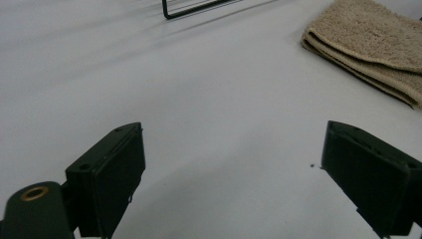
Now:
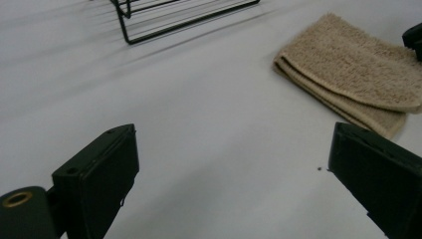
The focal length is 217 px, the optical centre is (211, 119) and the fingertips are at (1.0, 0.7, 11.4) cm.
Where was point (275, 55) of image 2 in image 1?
[303, 31]
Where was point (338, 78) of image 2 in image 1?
[369, 48]
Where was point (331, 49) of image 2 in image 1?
[357, 23]
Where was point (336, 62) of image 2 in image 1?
[364, 34]
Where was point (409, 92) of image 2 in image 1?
out of view
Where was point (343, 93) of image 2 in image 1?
[377, 60]
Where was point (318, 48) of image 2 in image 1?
[344, 22]
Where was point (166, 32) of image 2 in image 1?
[203, 8]
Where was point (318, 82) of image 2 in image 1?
[349, 53]
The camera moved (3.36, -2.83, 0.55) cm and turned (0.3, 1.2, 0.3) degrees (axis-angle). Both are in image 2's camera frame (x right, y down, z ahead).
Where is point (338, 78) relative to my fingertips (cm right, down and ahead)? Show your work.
In image 1: (369, 48)
Lens distortion: small
Corrected for the turn = (369, 48) rotated by (-0.3, -1.2, -0.3) degrees = (362, 49)
Disparity in y = 49 - 78 = -29 px
Pixels from centre = 49 - 119 = -70 px
Depth = (focal length × move down - pixels from centre × move ahead) / disparity = (217 × (-2.83) - (-70) × 0.55) / (-29) = (-614.11 - (-38.5)) / (-29) = -575.61 / (-29) = 19.8 cm
Right of the camera ≈ 11.7 cm
Down from the camera ≈ -3.8 cm
From the fingertips = (right, down, depth) - fingertips = (11.7, -3.8, 19.8) - (1.0, 0.7, 11.4) = (10.7, -4.5, 8.4) cm
Would closing now pinch that exact spot? no
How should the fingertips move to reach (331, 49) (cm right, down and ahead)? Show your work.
In image 1: (357, 23)
Lens distortion: small
Corrected for the turn = (357, 23) rotated by (-0.3, -1.2, -0.3) degrees = (350, 25)
Disparity in y = 25 - 49 = -24 px
Pixels from centre = 25 - 119 = -94 px
Depth = (focal length × move down - pixels from centre × move ahead) / disparity = (217 × (-2.83) - (-94) × 0.55) / (-24) = (-614.11 - (-51.7)) / (-24) = -562.41 / (-24) = 23.4 cm
Right of the camera ≈ 13.1 cm
Down from the camera ≈ -7.7 cm
From the fingertips = (right, down, depth) - fingertips = (13.1, -7.7, 23.4) - (1.0, 0.7, 11.4) = (12.1, -8.4, 12.0) cm
Would closing now pinch that exact spot? no
